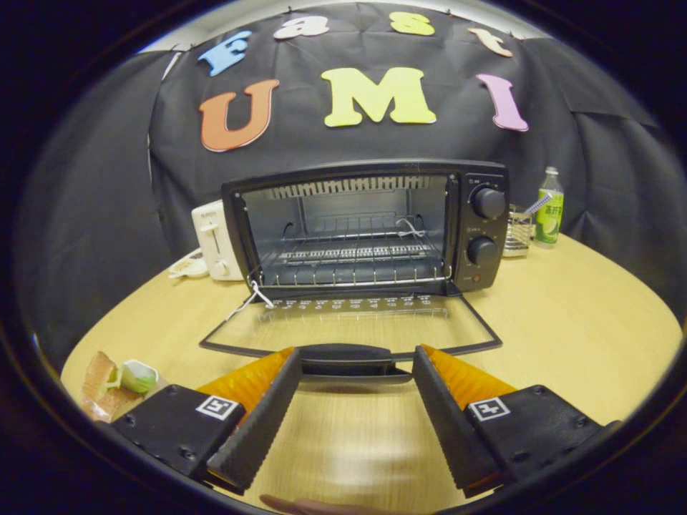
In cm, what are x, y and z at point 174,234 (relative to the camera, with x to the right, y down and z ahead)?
(-65.8, -10.5, 71.0)

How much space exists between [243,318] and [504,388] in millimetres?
303

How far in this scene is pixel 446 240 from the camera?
0.25m

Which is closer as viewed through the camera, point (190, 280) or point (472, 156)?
point (190, 280)

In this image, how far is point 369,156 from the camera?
0.63 meters

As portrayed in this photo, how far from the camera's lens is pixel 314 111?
0.58m

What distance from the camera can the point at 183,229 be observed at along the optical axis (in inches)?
27.65

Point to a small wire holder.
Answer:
[518, 230]

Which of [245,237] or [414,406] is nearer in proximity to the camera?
[414,406]

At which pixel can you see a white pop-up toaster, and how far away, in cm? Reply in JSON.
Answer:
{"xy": [215, 239], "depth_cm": 35.7}

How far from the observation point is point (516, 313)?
0.23 m

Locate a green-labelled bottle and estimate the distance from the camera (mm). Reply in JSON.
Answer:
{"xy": [549, 207], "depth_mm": 341}

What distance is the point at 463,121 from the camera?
21.75 inches

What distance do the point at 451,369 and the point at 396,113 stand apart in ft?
2.52

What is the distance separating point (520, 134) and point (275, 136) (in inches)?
34.24

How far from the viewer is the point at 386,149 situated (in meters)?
0.62

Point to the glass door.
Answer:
(355, 325)

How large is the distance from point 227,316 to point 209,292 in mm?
110

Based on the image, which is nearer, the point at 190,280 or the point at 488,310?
the point at 488,310

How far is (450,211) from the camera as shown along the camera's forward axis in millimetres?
235

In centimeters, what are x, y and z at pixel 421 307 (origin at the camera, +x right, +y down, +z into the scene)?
(10.1, 7.5, 28.0)

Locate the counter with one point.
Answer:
(577, 322)

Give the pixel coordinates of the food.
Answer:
(111, 379)
